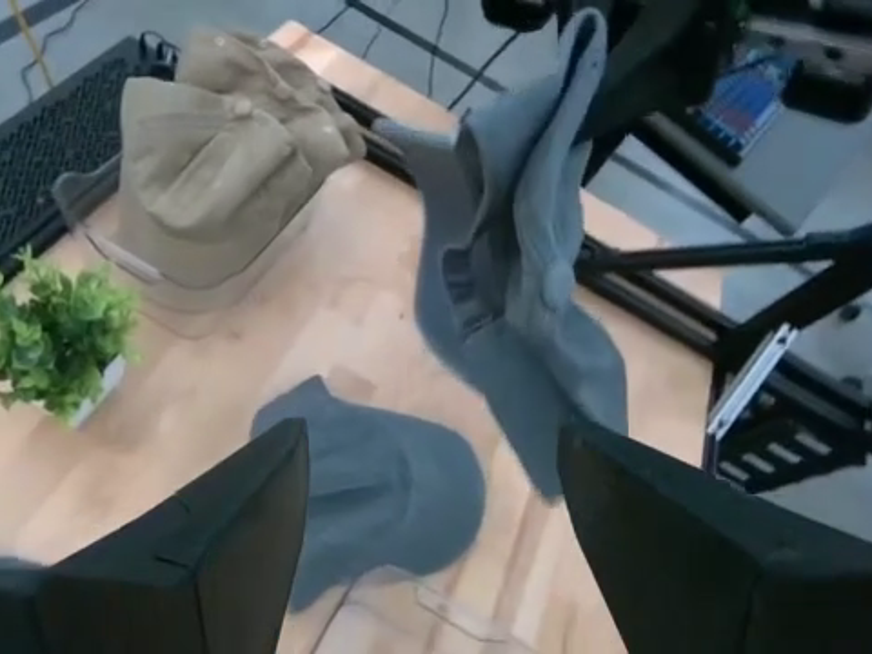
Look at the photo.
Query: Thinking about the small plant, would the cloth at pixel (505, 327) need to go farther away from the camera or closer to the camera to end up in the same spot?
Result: farther
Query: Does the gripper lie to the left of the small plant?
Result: no
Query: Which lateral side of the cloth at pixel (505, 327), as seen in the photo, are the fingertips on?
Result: left
